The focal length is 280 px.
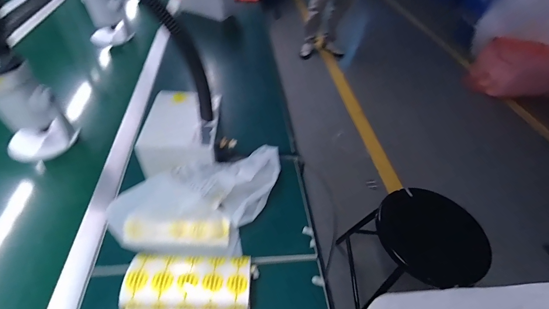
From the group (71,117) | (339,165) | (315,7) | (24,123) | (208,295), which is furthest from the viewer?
(315,7)

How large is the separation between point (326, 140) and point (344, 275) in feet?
2.583

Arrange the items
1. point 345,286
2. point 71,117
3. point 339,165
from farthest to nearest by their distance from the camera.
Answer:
point 71,117
point 339,165
point 345,286

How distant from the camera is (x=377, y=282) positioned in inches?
49.63

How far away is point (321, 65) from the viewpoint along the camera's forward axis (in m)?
2.334

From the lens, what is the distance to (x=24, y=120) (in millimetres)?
534

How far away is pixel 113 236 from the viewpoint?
1.478 ft

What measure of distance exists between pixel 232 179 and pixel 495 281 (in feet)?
2.560

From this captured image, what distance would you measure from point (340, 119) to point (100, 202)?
5.074ft

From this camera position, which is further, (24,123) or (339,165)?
(339,165)

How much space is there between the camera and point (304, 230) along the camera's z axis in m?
0.501

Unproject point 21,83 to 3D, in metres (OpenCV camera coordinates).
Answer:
(-0.433, -0.121, 0.482)

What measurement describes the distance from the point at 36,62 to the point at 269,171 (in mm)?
1199

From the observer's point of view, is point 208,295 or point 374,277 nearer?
point 208,295

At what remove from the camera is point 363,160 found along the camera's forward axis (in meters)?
1.654

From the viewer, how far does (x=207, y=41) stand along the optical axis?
1110 mm

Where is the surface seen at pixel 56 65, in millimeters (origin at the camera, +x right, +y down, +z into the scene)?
(-914, -373, 1182)

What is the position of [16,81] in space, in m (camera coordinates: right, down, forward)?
(-0.436, -0.124, 0.476)

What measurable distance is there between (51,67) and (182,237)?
3.870 feet

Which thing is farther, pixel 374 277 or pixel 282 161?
pixel 374 277

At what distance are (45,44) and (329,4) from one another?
182.5cm

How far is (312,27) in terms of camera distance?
2.282 metres

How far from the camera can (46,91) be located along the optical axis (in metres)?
0.519
